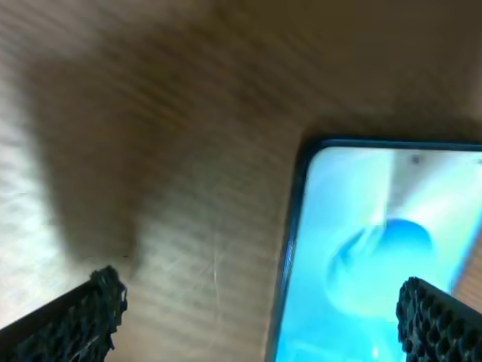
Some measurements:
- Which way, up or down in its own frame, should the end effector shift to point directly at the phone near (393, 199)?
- Up
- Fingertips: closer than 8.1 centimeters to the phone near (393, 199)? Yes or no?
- Yes
